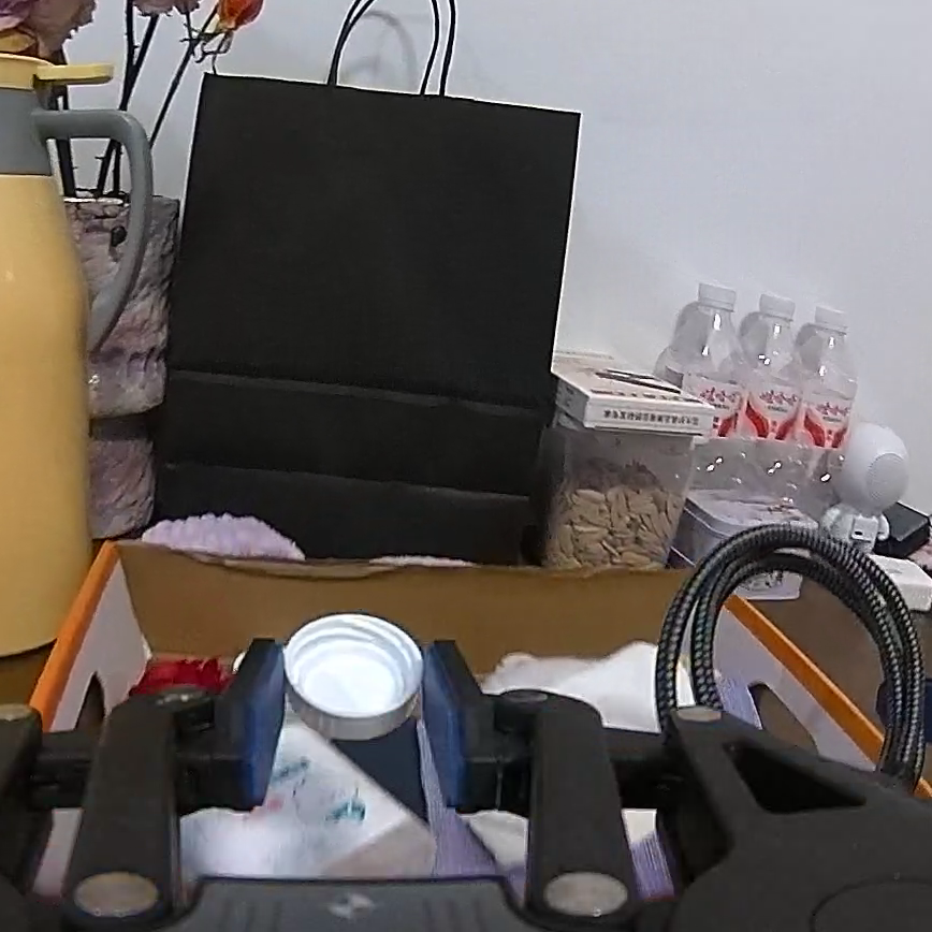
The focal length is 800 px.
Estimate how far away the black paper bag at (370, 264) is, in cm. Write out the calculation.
Physical span ≈ 24.7 cm
Edges: (180, 245), (559, 283)
Span in pixels = √((559 - 180)² + (283 - 245)²) = 381 px
Distance = focal length · physical span / span in pixels = 800 · 24.7 / 381 = 51.9 cm
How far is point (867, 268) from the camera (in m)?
0.613
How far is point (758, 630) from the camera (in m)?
0.361
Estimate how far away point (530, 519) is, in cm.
57.6
